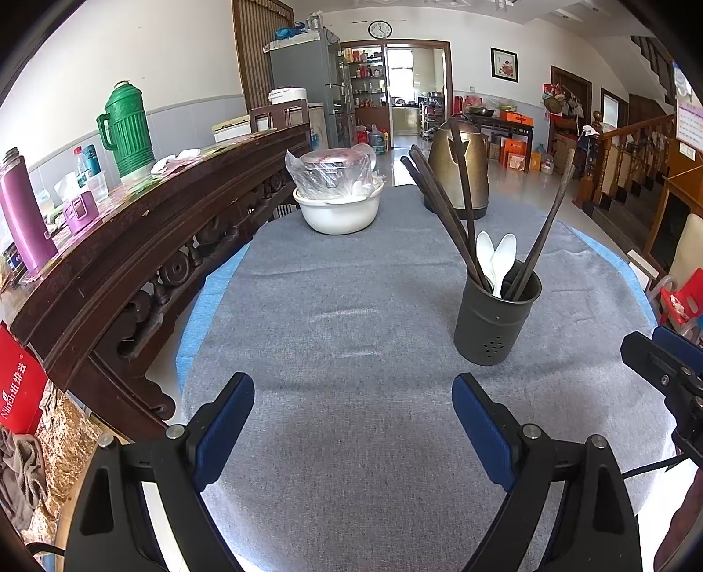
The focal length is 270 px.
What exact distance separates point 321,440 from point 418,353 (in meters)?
0.14

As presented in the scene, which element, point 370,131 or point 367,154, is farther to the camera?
point 370,131

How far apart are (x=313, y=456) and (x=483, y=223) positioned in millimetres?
551

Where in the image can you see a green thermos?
(128, 128)

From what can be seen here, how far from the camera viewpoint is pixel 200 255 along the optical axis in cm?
44.9

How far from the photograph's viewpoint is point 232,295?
401 millimetres

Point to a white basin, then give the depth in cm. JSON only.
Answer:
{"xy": [338, 211], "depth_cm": 47.1}

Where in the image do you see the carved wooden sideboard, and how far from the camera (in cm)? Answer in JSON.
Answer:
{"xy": [154, 247], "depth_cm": 32.3}

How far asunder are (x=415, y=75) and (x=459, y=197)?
14.997 feet

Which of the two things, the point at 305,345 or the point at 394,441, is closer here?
the point at 394,441

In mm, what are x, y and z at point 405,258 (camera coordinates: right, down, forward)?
(91, -72, 442)

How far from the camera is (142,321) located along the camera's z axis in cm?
33.6

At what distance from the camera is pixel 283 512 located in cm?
17.9

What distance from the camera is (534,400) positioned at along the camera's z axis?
0.23 metres

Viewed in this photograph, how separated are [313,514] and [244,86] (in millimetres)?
2778

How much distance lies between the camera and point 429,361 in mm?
289

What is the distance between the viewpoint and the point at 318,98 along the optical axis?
2.18m

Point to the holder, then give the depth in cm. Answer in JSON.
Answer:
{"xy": [497, 321], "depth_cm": 22.9}

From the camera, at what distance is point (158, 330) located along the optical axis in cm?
34.6

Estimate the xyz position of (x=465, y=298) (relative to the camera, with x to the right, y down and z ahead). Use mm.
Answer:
(115, -4, 253)

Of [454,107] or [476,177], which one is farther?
[454,107]
